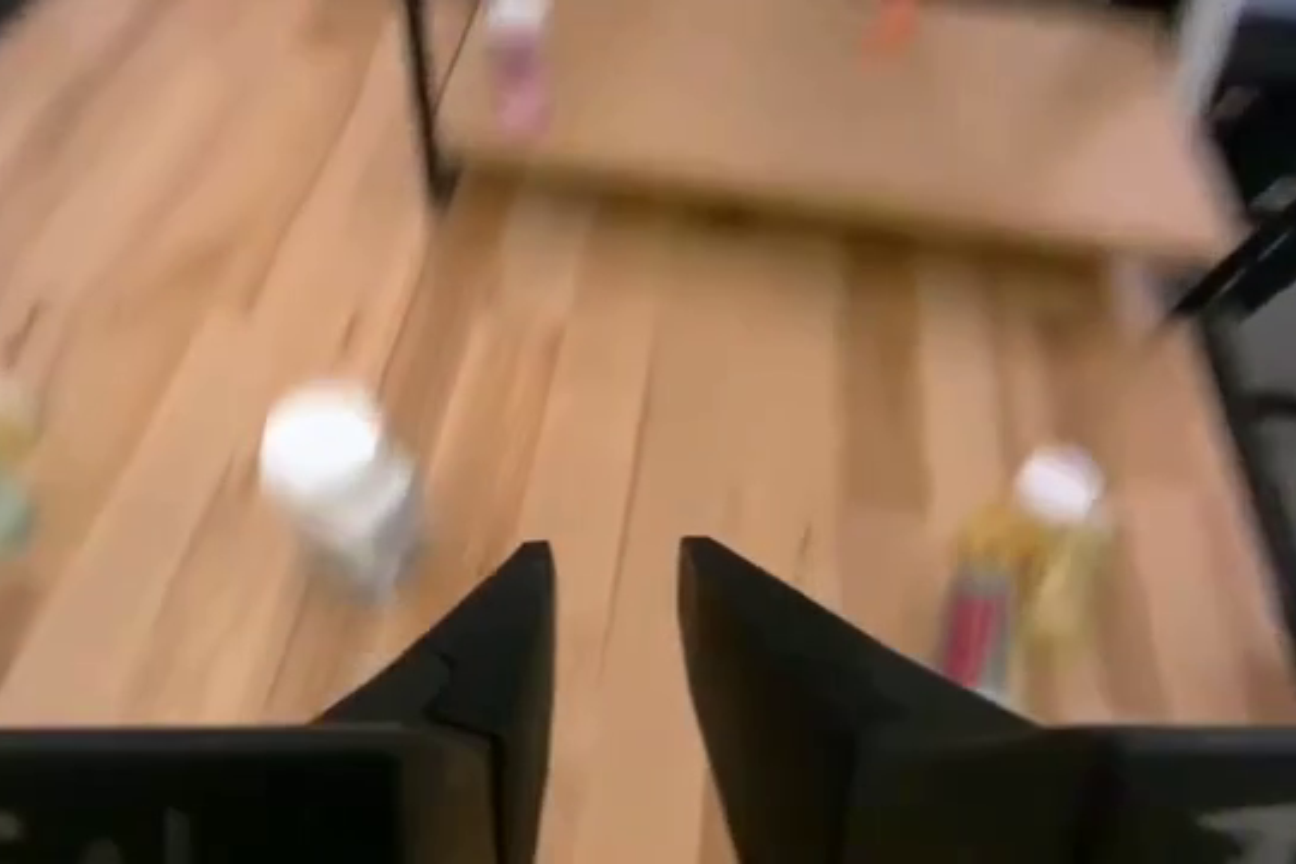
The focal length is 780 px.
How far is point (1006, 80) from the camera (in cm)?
43.4
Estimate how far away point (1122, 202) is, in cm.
38.5
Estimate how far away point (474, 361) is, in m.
0.38
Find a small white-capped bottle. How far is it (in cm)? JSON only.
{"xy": [334, 471], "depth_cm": 24.7}
